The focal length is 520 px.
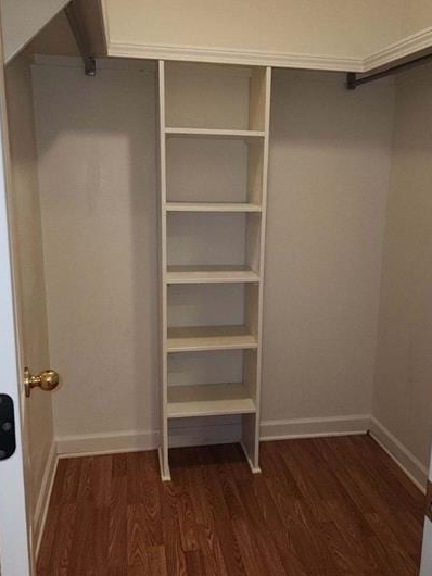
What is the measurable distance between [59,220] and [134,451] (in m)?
1.33

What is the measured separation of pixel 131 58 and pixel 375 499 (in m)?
2.30

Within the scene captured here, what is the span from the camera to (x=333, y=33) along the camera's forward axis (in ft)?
8.78

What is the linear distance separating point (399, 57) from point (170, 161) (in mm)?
1160

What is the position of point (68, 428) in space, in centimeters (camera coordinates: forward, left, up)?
(287, 80, -77)

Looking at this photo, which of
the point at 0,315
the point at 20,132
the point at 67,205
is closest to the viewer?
the point at 0,315

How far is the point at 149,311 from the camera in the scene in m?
2.81

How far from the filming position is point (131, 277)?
9.06 feet

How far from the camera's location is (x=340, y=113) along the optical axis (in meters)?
2.78

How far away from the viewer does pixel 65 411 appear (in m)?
2.85

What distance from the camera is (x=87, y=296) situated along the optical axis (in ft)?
8.99

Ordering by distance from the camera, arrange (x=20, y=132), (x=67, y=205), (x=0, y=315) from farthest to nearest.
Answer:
(x=67, y=205) → (x=20, y=132) → (x=0, y=315)

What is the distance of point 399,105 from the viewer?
9.07ft

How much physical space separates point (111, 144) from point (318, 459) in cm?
200

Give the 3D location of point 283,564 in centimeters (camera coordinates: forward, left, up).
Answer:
(207, -27, -111)

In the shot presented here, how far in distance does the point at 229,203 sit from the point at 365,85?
97 cm

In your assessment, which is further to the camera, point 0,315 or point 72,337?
point 72,337

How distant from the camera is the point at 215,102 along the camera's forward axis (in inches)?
105

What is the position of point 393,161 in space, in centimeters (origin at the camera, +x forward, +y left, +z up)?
(285, -97, 69)

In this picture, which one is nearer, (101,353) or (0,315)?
(0,315)

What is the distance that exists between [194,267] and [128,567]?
1.42 m

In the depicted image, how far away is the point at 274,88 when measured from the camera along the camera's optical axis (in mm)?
2710

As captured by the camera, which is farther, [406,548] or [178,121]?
[178,121]
